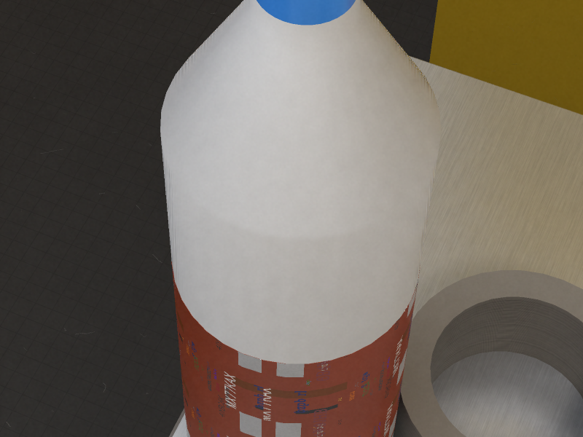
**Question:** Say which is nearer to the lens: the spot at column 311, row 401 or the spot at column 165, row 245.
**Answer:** the spot at column 311, row 401

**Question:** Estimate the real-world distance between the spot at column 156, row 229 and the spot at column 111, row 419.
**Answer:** roughly 8.1 inches

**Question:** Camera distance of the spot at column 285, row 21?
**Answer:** roughly 16.9 inches

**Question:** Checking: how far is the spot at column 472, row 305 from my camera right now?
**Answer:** roughly 26.3 inches

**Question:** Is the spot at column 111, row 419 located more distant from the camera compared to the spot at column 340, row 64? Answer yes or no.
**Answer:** yes

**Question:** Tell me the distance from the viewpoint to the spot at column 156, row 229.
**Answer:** roughly 58.9 inches

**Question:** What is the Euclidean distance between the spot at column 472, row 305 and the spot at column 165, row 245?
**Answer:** roughly 33.2 inches

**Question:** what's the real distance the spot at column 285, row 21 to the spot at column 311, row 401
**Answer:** roughly 6.8 inches

